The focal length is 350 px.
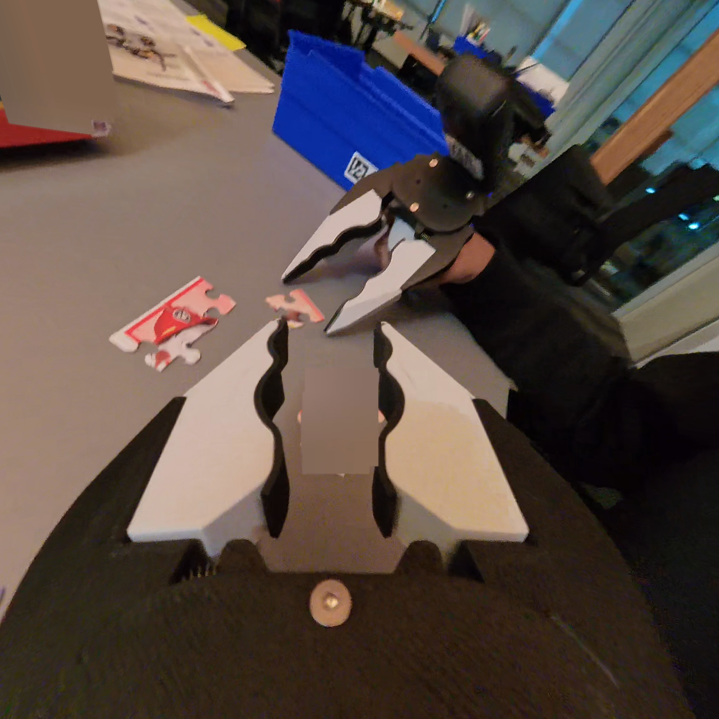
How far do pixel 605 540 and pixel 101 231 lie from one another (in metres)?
0.294

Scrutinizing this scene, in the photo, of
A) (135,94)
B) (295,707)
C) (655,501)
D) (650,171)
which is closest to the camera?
(295,707)

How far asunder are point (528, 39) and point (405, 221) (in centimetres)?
696.0

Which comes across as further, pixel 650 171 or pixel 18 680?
pixel 650 171

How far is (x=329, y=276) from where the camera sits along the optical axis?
0.330 m

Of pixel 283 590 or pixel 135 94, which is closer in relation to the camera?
pixel 283 590

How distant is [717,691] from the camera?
0.190m

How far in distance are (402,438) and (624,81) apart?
6728mm

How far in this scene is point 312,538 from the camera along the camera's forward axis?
18.2cm

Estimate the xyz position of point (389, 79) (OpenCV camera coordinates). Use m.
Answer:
(0.042, -0.415, 0.533)

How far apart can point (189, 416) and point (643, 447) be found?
408 mm

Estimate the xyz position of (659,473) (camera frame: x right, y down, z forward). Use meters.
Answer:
(0.246, 0.094, 0.309)

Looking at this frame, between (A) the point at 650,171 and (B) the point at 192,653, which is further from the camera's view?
(A) the point at 650,171

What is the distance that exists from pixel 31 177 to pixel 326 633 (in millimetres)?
317

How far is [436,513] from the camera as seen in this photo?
0.219 feet

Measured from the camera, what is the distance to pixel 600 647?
0.168ft

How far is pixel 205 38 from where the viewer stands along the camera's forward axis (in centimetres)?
53.2

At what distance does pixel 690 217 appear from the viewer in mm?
4378

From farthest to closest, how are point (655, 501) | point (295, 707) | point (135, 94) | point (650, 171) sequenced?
point (650, 171)
point (135, 94)
point (655, 501)
point (295, 707)

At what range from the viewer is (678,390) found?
33.1cm

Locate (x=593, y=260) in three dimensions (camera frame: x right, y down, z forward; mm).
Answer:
(1153, -492, 1846)

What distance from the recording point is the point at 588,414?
0.376 meters

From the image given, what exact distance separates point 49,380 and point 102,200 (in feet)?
0.500
